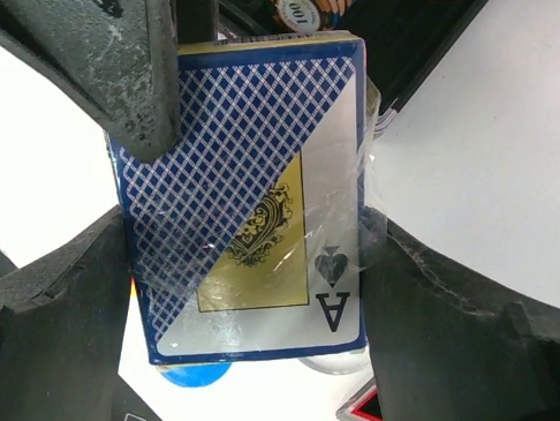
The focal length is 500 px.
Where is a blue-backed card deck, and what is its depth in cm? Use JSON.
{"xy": [241, 208], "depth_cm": 12.7}
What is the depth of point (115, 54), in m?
0.104
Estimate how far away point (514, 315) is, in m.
0.072
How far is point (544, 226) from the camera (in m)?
0.275
